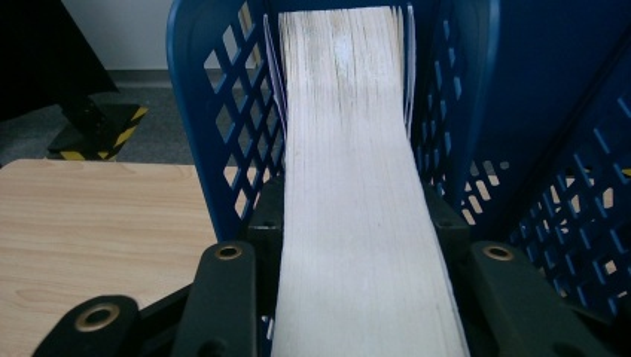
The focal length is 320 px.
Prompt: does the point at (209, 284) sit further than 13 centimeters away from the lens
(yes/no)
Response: No.

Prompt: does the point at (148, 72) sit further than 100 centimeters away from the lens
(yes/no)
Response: Yes.

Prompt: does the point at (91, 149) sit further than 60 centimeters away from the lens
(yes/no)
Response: Yes.

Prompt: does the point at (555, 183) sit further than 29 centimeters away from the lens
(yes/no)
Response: No.

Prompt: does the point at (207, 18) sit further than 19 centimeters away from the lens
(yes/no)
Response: No.

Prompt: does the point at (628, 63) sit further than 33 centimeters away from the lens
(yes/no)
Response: No.

